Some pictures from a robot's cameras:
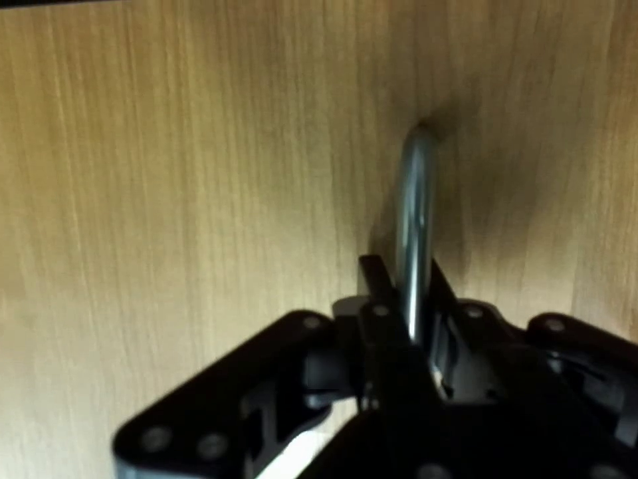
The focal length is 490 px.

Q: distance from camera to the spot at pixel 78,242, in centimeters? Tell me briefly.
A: About 23.3 cm.
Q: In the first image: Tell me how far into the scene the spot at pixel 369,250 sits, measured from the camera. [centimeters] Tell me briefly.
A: Estimated at 22.3 cm.
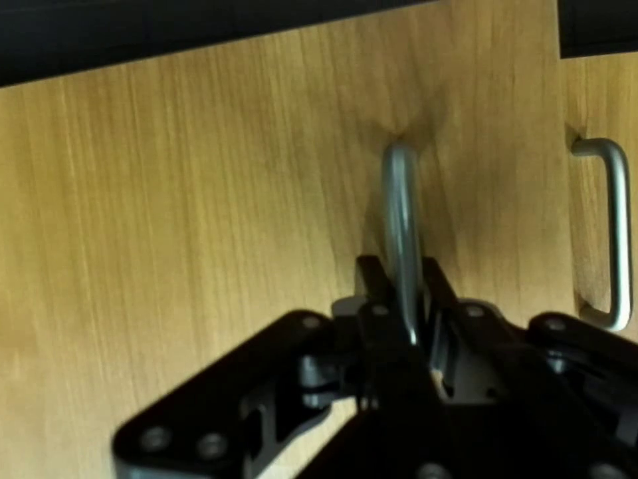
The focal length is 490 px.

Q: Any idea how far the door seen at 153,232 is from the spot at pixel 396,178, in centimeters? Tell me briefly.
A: My estimate is 10.7 cm.
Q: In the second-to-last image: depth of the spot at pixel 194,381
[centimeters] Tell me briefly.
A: 9.9 cm from the camera.
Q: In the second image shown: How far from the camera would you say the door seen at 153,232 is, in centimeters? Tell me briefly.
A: 20.8 cm or so.
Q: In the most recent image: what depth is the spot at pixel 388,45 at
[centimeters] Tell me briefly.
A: Roughly 18.4 cm.
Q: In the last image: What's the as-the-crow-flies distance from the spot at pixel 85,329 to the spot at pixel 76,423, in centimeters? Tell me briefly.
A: Straight line: 4.6 cm.
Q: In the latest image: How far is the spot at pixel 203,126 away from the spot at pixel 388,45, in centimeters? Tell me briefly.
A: Around 7.9 cm.
